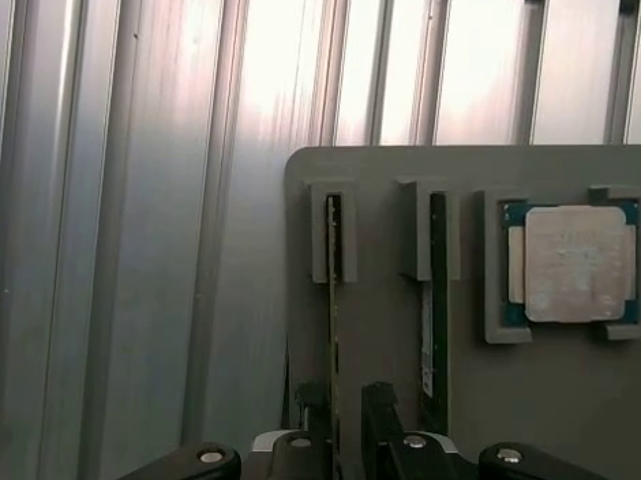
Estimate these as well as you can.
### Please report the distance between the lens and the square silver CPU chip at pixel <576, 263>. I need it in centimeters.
Approx. 19.9 centimetres.

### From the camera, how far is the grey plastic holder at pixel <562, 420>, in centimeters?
Approx. 21.5 centimetres.

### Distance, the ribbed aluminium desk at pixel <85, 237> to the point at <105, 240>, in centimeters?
Approx. 0.8 centimetres.

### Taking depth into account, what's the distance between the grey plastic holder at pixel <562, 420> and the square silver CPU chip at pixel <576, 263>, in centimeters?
Approx. 6.5 centimetres.

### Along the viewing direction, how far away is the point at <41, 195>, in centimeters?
Approx. 20.8 centimetres.

